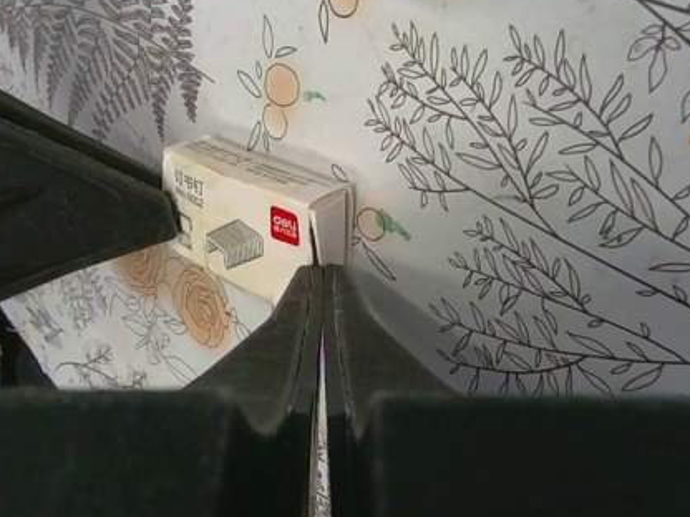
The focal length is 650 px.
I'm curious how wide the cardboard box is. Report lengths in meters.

0.033m

